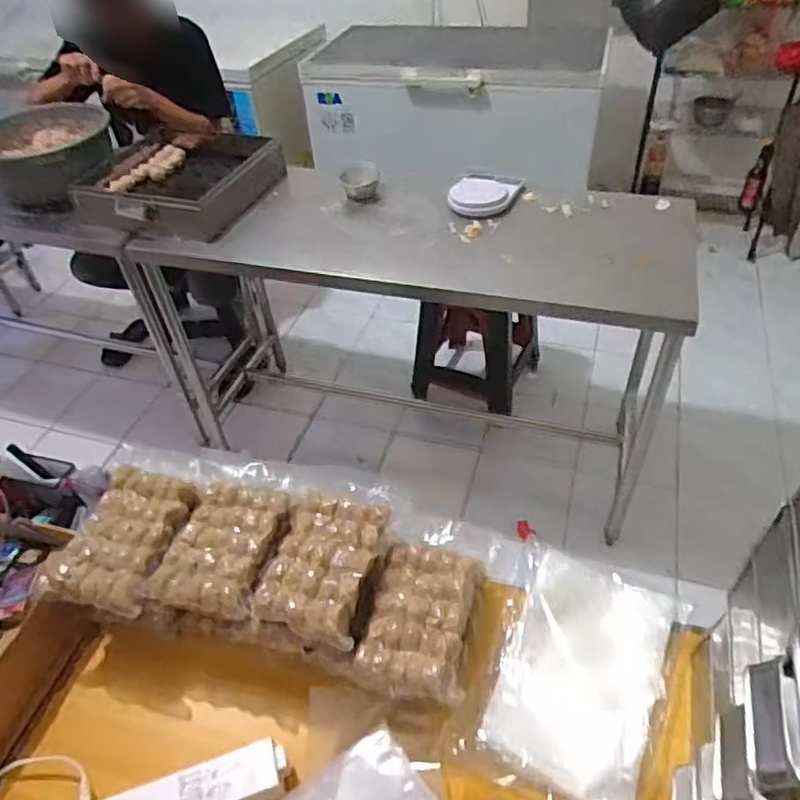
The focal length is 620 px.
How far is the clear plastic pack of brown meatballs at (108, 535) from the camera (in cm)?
85.1
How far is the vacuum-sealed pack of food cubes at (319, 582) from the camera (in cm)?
78.6
